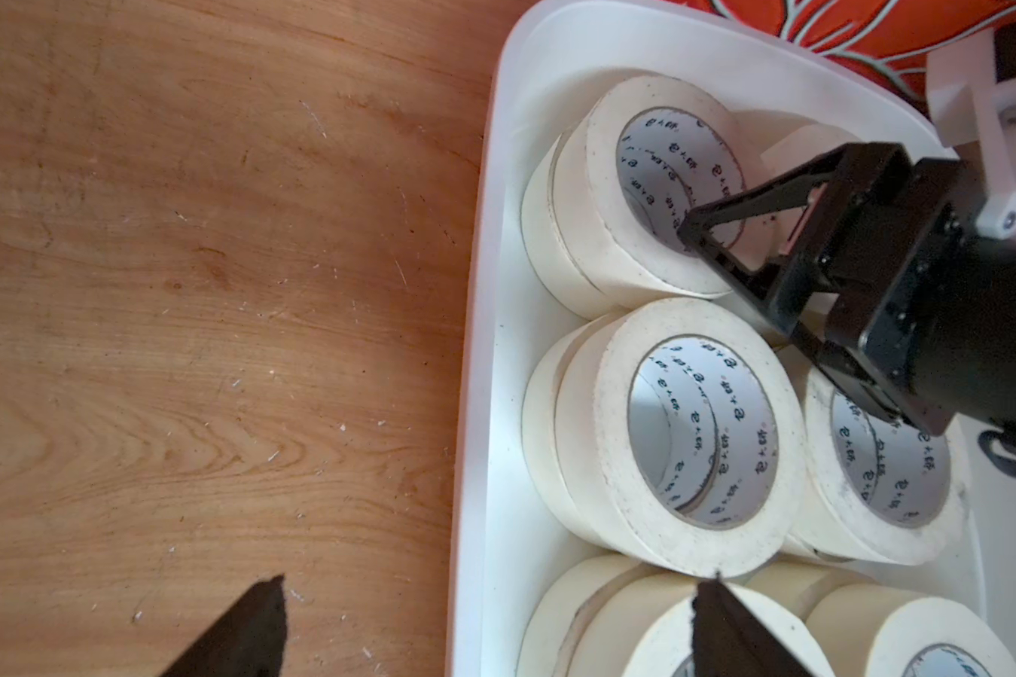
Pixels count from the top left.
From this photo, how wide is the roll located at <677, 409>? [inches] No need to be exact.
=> 5 inches.
